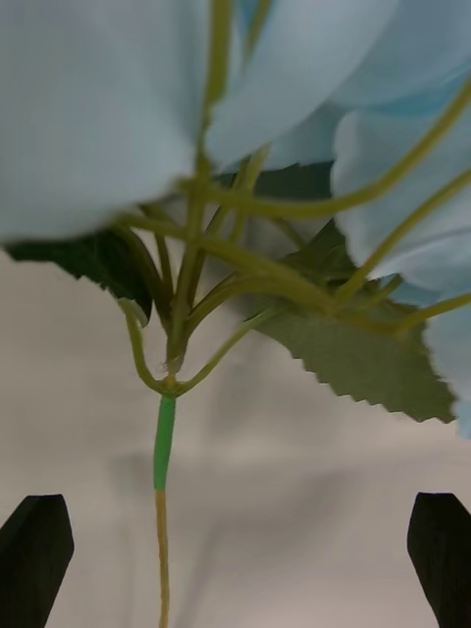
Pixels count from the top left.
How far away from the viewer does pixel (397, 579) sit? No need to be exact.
Approximately 15 cm.

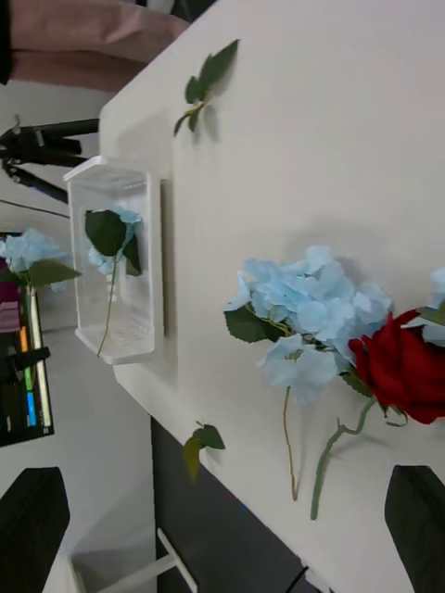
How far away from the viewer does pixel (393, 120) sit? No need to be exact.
Approximately 31 cm.

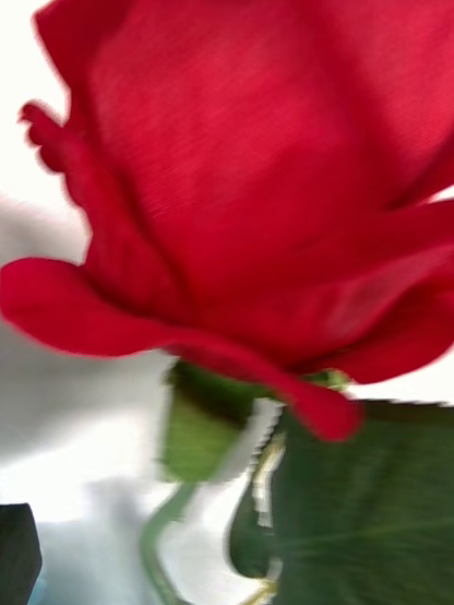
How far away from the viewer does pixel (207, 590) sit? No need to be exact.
Approximately 13 cm.

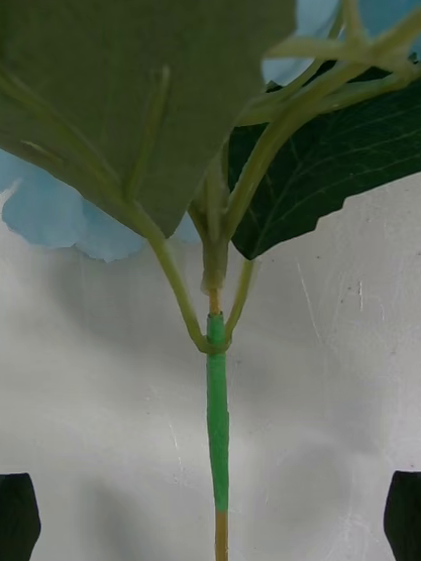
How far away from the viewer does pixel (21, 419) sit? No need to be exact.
Approximately 13 cm.

